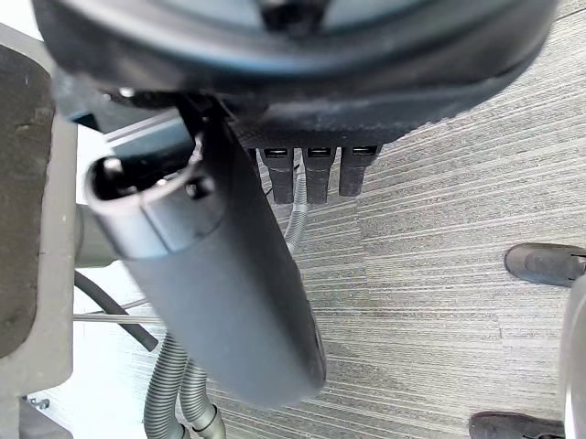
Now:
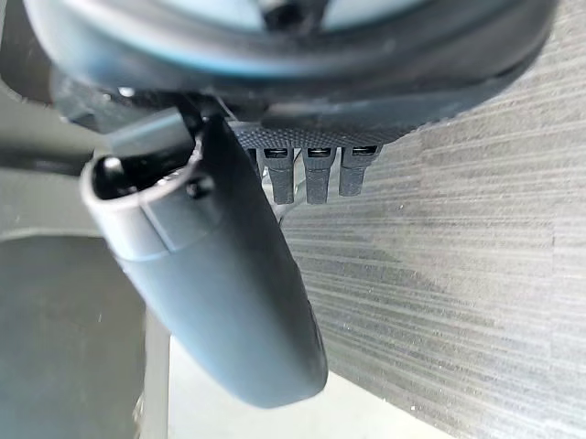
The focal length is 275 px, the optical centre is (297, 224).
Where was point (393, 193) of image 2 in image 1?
[339, 280]
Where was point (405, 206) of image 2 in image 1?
[353, 294]
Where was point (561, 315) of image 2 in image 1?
[520, 402]
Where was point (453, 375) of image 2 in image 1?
out of view
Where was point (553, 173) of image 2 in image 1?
[484, 263]
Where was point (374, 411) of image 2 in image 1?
out of view
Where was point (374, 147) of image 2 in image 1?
on the gripper
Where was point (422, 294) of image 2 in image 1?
[386, 390]
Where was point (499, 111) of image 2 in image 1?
[425, 203]
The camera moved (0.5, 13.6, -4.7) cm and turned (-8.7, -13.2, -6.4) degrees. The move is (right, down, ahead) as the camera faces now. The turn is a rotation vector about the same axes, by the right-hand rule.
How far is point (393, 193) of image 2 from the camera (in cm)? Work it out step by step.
Same point in image 1: (339, 280)
Lens distortion: small
With the camera's turn undone = (339, 280) rotated by (8.7, 13.2, 6.4) degrees = (401, 248)
Parallax in y = 248 - 193 = 55 px
Pixels from centre = 248 - 224 = 24 px
Depth = (focal length * move down - pixels from centre * move ahead) / parallax = (275 * 13.6 - 24 * (-4.7)) / 55 = (3740 - (-112.8)) / 55 = 3852.8 / 55 = 70.1 cm
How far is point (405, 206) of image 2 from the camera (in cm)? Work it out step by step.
Same point in image 1: (353, 294)
Lens distortion: small
With the camera's turn undone = (353, 294) rotated by (8.7, 13.2, 6.4) degrees = (414, 264)
Parallax in y = 264 - 206 = 58 px
Pixels from centre = 264 - 224 = 40 px
Depth = (focal length * move down - pixels from centre * move ahead) / parallax = (275 * 13.6 - 40 * (-4.7)) / 58 = (3740 - (-188)) / 58 = 3928 / 58 = 67.7 cm
